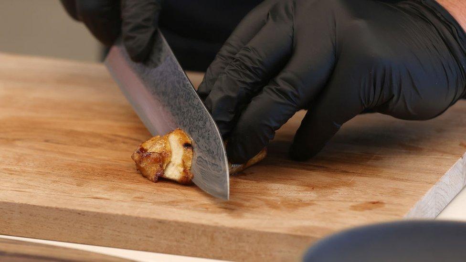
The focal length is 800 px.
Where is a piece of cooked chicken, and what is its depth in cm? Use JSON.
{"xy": [175, 158], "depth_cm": 56.4}
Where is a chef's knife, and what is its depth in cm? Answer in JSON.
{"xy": [172, 109], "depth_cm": 60.6}
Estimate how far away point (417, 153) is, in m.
0.618
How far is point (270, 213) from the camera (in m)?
0.517
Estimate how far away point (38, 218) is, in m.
0.523
